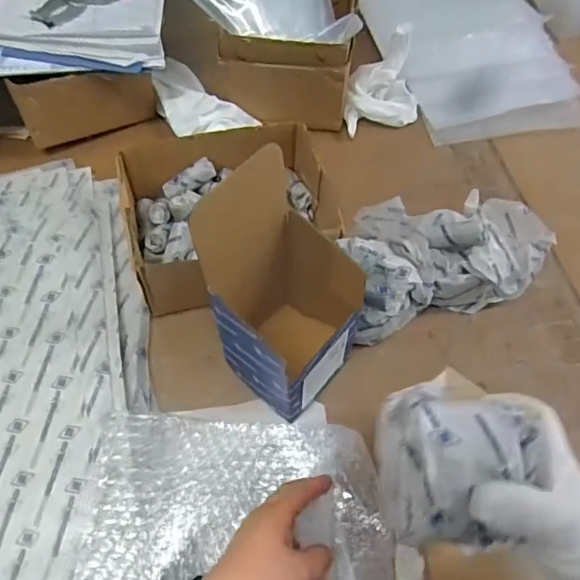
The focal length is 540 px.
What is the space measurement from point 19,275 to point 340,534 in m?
0.393

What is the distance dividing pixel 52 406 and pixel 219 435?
0.489 ft

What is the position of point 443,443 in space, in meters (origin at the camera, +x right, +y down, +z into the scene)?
(0.088, 0.088, 0.309)

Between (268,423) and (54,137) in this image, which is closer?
(268,423)

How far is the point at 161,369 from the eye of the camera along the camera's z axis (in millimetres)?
523

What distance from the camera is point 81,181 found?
2.033ft

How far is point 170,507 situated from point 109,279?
231mm

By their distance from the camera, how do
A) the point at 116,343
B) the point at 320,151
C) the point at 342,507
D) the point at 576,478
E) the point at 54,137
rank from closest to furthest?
the point at 576,478, the point at 342,507, the point at 116,343, the point at 54,137, the point at 320,151

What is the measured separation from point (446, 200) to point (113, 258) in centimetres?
39.5

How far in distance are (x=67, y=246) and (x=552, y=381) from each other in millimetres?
512

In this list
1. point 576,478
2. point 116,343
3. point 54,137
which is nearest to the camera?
point 576,478

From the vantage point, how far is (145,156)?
1.880ft

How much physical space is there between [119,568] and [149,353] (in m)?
0.191

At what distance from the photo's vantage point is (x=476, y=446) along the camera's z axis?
0.305 m

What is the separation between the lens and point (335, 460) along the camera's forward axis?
470mm

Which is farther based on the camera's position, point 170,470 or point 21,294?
point 21,294

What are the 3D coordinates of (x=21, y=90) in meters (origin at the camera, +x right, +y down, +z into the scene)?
(-0.283, -0.211, 0.570)

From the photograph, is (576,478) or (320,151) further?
(320,151)

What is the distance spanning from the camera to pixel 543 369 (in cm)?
54.2

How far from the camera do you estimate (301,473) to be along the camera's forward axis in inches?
18.55

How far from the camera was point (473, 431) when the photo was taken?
0.312 metres

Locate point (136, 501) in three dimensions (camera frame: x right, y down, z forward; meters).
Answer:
(-0.126, 0.173, 0.441)

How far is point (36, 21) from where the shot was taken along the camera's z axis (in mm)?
575
